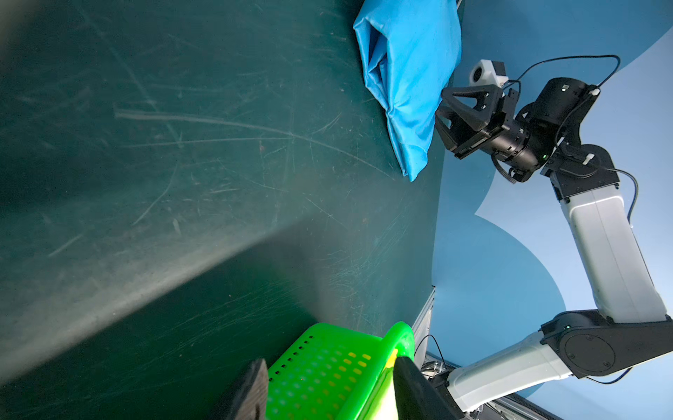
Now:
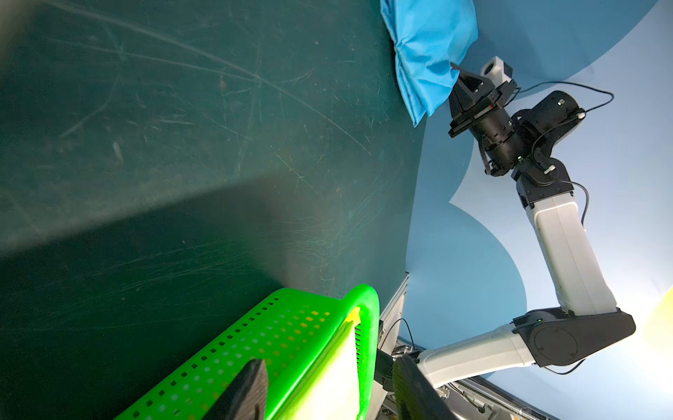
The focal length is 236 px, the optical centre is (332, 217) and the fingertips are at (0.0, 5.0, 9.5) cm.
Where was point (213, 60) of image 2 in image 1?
[253, 129]
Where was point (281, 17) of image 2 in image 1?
[310, 76]
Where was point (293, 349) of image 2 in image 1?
[335, 397]
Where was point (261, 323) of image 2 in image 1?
[300, 365]
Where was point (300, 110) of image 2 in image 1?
[329, 154]
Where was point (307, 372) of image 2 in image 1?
out of view
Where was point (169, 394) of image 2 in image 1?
out of view
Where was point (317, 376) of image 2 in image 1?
out of view
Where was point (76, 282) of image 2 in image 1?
[144, 347]
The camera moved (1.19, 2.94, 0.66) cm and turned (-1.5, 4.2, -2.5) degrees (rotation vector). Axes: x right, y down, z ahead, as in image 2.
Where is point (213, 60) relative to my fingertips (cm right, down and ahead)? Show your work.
Same point in image 1: (253, 129)
Lens distortion: small
Corrected for the turn = (253, 129) rotated by (1.5, -4.2, 2.5) degrees = (237, 115)
Parallax in y = 115 - 60 = 55 px
Pixels from centre = 115 - 217 = -102 px
Depth = (focal length * move down - pixels from centre * move ahead) / parallax = (236 * 2.94 - (-102) * 0.66) / 55 = (693.84 - (-67.32)) / 55 = 761.16 / 55 = 13.8 cm
Right of the camera: about -7.0 cm
Down from the camera: about -8.6 cm
From the fingertips = (right, down, depth) - fingertips = (-7.0, -8.6, 13.8) - (0.0, 5.0, 9.5) = (-7.0, -13.6, 4.3) cm
Between the fingers? no
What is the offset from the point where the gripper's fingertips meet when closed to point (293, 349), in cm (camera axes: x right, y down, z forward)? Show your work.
Same point in image 1: (335, 397)
Lens distortion: small, but non-square pixels can throw off triangulation
Estimated depth: about 17.2 cm
Right of the camera: about -2.9 cm
Down from the camera: about 9.0 cm
From the fingertips = (right, down, depth) - fingertips = (-2.9, 9.0, 17.2) - (0.0, 5.0, 9.5) = (-2.9, 4.0, 7.7) cm
Between the fingers? no
